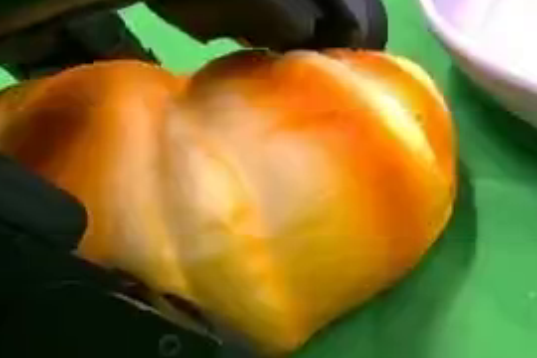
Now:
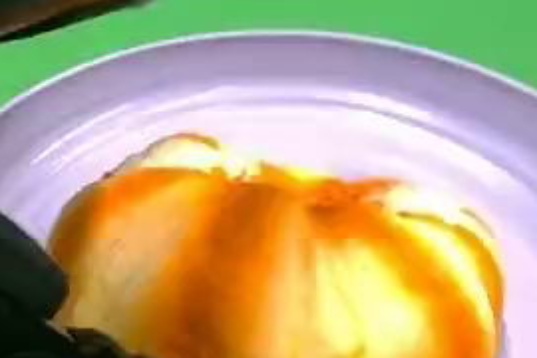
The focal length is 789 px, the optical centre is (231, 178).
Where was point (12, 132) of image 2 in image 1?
out of view
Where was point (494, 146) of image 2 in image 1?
out of view
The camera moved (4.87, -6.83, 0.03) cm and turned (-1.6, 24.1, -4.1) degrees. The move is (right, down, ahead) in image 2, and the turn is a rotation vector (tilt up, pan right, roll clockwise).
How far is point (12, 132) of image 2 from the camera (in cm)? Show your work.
Match in image 1: out of view, so can't triangulate
Depth: about 23.9 cm
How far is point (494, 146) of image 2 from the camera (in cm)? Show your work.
Match in image 1: out of view, so can't triangulate
Depth: about 26.3 cm
